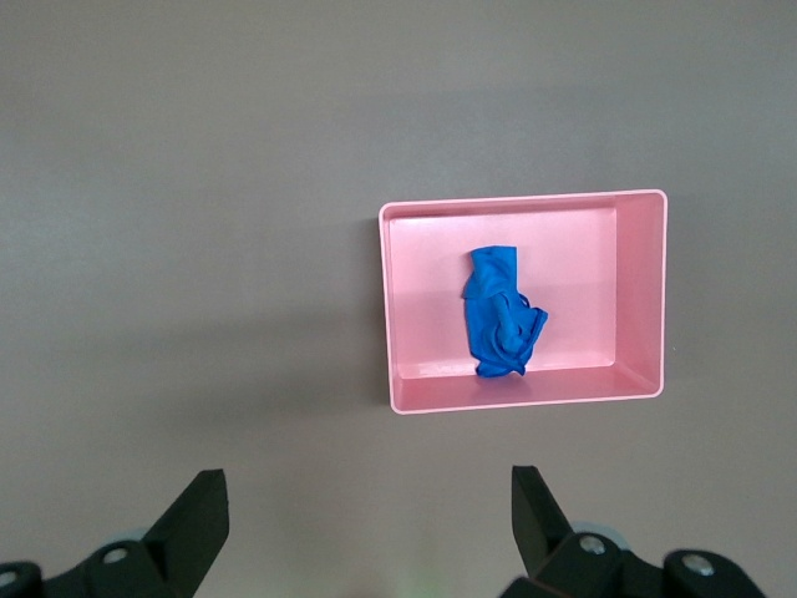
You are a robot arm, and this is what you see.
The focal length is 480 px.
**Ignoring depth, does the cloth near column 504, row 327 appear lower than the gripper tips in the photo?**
no

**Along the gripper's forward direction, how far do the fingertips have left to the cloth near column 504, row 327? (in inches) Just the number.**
16.0

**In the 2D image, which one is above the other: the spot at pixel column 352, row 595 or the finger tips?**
the finger tips

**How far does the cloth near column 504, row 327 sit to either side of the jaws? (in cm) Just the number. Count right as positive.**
+13.7

